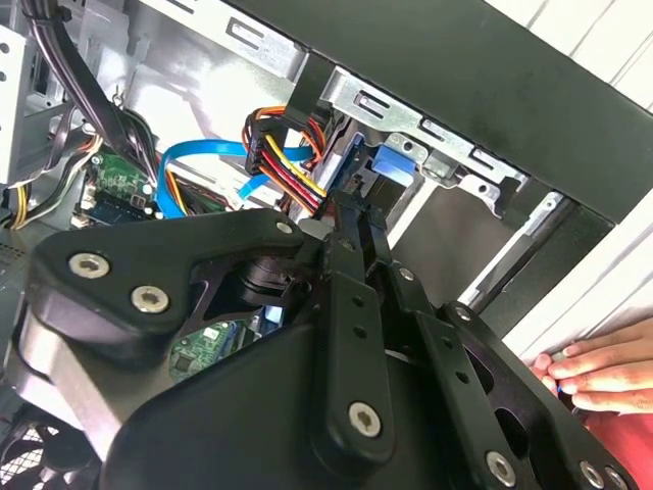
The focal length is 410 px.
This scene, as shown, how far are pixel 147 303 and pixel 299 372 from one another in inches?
1.21

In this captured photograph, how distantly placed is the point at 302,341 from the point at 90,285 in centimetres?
4.1

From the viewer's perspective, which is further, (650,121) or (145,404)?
(650,121)

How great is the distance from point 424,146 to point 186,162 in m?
0.228

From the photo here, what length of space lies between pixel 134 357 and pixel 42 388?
0.081 ft

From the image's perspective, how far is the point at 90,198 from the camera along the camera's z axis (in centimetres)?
31.6

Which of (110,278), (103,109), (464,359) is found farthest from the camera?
(103,109)

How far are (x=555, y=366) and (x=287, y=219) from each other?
1.299 ft

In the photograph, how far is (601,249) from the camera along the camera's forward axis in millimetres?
360

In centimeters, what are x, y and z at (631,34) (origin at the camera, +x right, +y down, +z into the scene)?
(21.6, -14.6, 28.2)

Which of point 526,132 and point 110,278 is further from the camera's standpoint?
point 526,132

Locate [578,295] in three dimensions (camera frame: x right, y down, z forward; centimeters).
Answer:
(24.3, 5.1, 38.5)

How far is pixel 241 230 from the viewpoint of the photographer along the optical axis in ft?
0.342

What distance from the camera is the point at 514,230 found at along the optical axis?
0.523 ft

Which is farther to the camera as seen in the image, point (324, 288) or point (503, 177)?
point (503, 177)

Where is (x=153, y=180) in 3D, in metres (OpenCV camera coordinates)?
(-0.107, -0.039, 0.252)

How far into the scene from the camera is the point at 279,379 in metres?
0.074

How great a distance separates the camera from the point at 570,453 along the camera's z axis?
0.083 m

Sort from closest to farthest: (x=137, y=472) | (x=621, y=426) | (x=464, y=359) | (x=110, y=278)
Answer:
(x=137, y=472)
(x=110, y=278)
(x=464, y=359)
(x=621, y=426)

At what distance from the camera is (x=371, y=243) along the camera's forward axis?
0.460ft

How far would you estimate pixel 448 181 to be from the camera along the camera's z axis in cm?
16.6

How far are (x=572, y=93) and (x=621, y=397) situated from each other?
1.144 feet

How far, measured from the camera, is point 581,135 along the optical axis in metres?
0.137
